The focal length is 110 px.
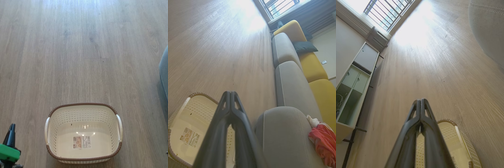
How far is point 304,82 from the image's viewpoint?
1.582 meters

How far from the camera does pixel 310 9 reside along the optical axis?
3.258 meters

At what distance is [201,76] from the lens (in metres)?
0.632

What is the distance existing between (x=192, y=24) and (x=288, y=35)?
259.0 cm

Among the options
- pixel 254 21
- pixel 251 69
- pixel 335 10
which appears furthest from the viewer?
pixel 335 10

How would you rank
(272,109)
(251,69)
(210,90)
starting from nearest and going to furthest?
(210,90) → (272,109) → (251,69)

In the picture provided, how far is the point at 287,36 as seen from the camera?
259.7cm

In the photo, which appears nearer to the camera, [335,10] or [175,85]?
[175,85]

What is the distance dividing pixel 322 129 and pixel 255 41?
1.472 meters

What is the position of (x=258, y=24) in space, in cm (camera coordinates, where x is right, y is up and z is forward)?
(12.4, 126.2, 239.8)

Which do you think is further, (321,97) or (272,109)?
(321,97)

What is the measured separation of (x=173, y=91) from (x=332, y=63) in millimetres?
2910

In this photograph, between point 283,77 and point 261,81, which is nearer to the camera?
point 261,81

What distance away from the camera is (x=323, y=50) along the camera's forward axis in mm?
2947

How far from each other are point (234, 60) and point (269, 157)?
29.95 inches

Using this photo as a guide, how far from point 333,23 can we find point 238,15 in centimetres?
314.0

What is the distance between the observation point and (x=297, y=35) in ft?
9.283

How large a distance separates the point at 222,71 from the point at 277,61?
1.403 meters

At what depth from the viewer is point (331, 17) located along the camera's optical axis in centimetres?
334.9

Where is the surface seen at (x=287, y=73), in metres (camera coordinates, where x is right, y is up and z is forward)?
(0.475, 0.146, 1.668)

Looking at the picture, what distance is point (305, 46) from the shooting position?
103.85 inches

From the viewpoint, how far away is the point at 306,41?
288.2 centimetres

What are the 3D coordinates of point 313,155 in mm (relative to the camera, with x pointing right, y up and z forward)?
(288, -337, 585)
